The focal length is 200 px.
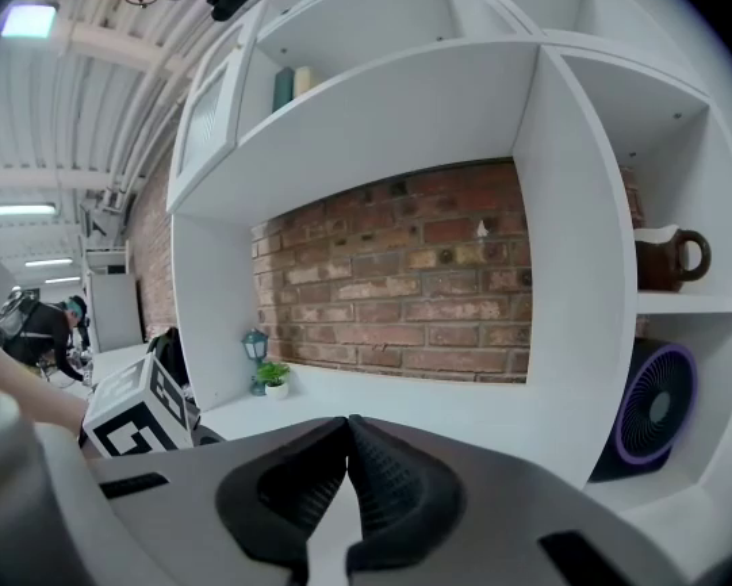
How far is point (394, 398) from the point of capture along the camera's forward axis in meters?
0.420

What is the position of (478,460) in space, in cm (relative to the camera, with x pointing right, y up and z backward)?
(3.9, -5.5, -5.1)

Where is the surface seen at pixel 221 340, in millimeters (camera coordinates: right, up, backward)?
(-399, -125, -475)

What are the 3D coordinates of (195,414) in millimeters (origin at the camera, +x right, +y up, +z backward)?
(-166, -117, -140)

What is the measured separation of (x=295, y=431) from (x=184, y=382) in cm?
99.0

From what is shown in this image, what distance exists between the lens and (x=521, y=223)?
1.291ft

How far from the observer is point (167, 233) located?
111.1 cm

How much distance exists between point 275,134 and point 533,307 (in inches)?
19.73

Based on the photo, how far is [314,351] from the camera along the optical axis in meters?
0.611

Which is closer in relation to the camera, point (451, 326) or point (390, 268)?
point (451, 326)

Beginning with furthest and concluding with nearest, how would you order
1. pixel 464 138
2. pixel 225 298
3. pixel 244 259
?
pixel 244 259
pixel 225 298
pixel 464 138

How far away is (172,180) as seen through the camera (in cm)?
34.6

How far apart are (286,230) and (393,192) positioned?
1.170 feet

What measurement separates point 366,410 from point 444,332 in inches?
10.45

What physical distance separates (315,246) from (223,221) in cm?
28.6

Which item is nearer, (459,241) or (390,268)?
(459,241)

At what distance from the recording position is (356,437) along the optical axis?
0.289 ft

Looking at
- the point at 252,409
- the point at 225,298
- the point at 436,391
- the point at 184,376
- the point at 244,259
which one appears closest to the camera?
the point at 436,391

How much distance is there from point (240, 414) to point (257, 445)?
19.99 inches

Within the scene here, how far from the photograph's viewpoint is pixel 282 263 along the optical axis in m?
0.644

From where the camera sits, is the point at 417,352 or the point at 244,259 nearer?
the point at 417,352

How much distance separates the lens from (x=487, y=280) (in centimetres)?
42.8

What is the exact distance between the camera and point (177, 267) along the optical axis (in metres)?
0.383
